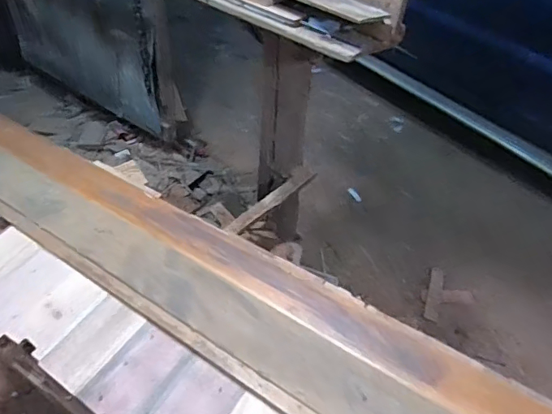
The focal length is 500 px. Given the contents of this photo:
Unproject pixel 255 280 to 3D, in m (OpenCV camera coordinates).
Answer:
(-0.043, 0.142, 0.997)

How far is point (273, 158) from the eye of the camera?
1.542 m

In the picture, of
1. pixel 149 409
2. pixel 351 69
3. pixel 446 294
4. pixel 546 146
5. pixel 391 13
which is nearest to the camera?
pixel 149 409

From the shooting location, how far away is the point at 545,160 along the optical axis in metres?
2.284

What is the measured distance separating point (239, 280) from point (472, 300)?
4.205 ft

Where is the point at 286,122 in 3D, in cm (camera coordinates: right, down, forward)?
(2.6, -24.4, 143.0)

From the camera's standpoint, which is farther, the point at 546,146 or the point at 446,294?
the point at 546,146

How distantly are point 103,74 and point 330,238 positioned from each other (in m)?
1.239

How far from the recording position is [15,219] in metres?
1.133

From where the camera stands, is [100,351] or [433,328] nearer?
[100,351]

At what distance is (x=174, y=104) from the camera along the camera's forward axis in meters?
2.052

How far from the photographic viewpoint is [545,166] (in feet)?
7.462

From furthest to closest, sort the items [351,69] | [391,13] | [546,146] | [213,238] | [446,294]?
[351,69] > [546,146] > [446,294] > [213,238] > [391,13]

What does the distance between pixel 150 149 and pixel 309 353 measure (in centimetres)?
160.0

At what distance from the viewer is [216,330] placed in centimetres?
91.2

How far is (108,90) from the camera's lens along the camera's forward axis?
2.193 m

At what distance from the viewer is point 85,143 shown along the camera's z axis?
225.0cm

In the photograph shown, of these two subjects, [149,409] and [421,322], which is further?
[421,322]

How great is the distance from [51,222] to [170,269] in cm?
33.7

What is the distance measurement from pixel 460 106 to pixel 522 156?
354mm

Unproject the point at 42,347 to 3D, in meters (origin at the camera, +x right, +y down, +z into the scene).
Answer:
(-0.431, 0.258, 0.916)

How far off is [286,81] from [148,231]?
575 mm

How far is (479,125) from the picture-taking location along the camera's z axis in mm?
2418
